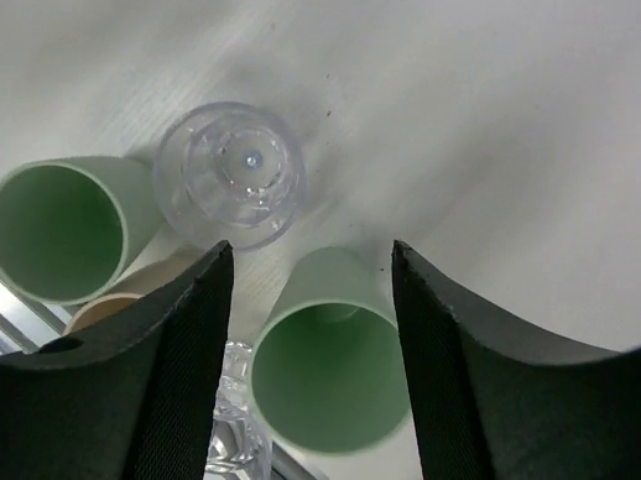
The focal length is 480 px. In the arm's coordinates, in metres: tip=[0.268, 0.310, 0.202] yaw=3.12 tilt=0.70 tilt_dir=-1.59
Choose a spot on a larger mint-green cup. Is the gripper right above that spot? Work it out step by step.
Larger mint-green cup: at (328, 384)
Going straight down, the gripper lands at: (313, 166)
Gap right in the image ≈ 0.009 m
Gap up in the image ≈ -0.125 m
Image right, in the arm's axes = (cos(yaw), sin(yaw)) = (cos(3.12), sin(3.12)) = (-1.000, 0.022)
Image up, in the arm's axes = (-sin(yaw), cos(yaw)) = (-0.022, -1.000)
Move = gap right · image right + gap up · image up = 0.009 · (-1.000, 0.022) + (-0.125) · (-0.022, -1.000) = (-0.006, 0.125) m
Goal = tip + move = (0.268, 0.310) + (-0.006, 0.125) = (0.262, 0.435) m
Length of the move = √((-0.006)² + 0.125²) = 0.125 m
Lined up (within 0.02 m)? 0.125 ≥ 0.02, so no
